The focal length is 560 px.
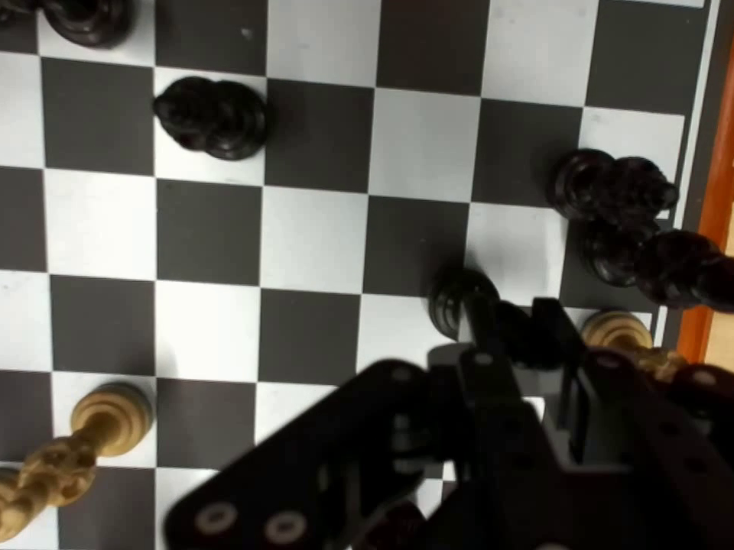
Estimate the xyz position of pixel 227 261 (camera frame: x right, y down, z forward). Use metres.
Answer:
(-0.054, -0.005, 0.224)

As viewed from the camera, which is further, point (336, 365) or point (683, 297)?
point (336, 365)

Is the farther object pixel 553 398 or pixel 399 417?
pixel 553 398

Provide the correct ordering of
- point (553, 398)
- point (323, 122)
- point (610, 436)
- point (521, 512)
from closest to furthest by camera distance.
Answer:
point (521, 512), point (610, 436), point (553, 398), point (323, 122)

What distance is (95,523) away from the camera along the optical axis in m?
0.248

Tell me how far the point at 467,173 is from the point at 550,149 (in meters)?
0.034

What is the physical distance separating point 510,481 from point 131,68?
19.8 centimetres

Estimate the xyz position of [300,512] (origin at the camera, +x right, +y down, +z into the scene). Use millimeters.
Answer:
(-10, 36, 85)

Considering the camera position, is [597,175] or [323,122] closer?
[597,175]

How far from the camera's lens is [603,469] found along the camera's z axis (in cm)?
9.4

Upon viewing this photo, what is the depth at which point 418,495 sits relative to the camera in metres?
0.242

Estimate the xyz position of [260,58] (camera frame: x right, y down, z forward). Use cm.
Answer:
(-3.8, -7.9, 20.9)

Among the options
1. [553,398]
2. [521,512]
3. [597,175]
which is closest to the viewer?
[521,512]

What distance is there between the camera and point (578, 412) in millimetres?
123

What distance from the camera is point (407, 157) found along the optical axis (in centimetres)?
21.4

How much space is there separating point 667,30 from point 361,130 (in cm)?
12.2

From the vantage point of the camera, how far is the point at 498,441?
0.090 meters

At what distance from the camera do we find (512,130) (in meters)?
0.212

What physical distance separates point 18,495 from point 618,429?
17.3 centimetres

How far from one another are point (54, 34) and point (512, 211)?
0.584 feet

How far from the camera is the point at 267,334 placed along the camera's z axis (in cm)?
23.0

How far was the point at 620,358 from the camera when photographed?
12.5 cm
